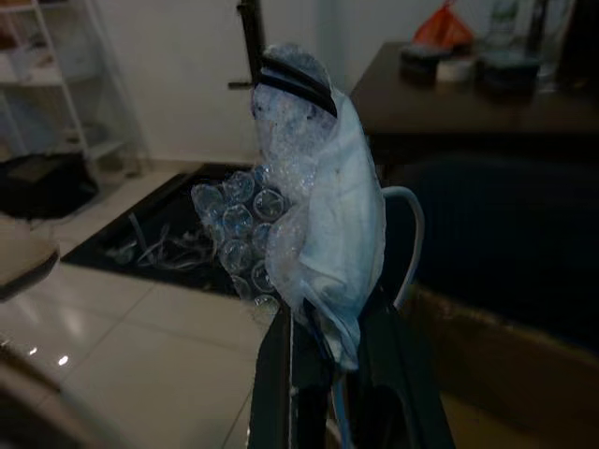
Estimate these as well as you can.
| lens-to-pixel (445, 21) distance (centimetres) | 119.5 |
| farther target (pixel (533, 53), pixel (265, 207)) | pixel (533, 53) |
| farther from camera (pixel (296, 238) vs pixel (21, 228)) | pixel (21, 228) |
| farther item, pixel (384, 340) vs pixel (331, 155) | pixel (331, 155) |
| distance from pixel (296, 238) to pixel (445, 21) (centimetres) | 136.1 |
